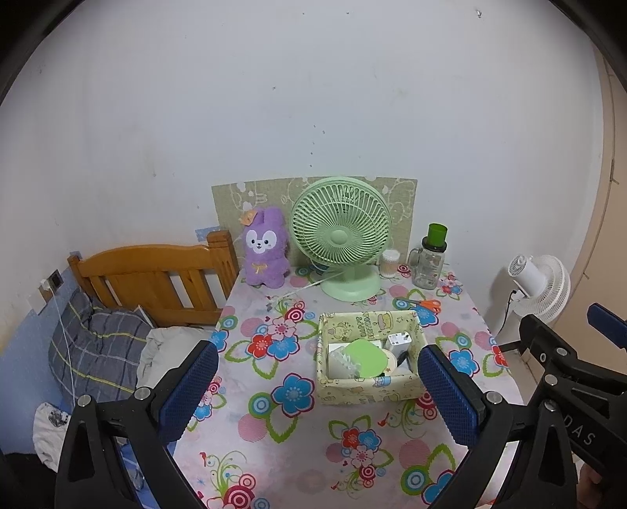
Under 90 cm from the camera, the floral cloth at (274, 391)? Yes.
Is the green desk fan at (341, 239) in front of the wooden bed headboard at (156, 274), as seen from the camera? Yes.
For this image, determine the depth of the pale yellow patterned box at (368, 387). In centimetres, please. 34.5 cm.
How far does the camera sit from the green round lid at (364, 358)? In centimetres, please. 43.2 cm.
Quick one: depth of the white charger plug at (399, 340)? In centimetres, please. 44.3 cm.
